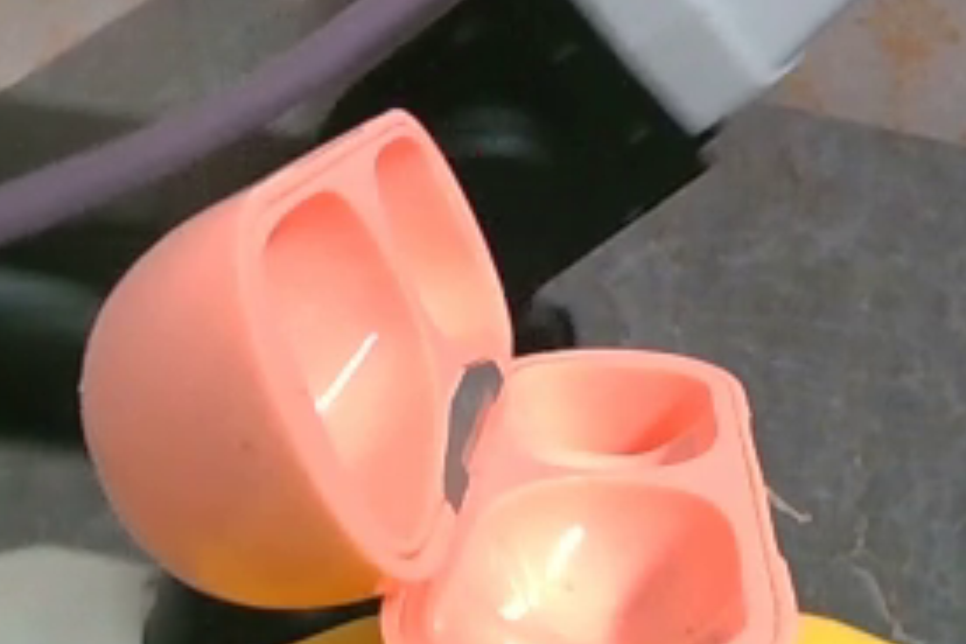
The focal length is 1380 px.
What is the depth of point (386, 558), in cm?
6.4
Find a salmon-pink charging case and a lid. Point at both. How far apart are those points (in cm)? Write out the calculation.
Salmon-pink charging case: pixel (593, 621), depth ≈ 7.3 cm
Lid: pixel (281, 358), depth ≈ 6.1 cm
Gap across the image ≈ 2.1 cm
Depth gap = 7.3 − 6.1 = 1.2 cm
Distance = √(gap across the image² + depth gap²) = √(2.1² + 1.2²) = 2.4 cm
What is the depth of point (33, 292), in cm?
25.8
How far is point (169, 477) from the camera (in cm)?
6.3
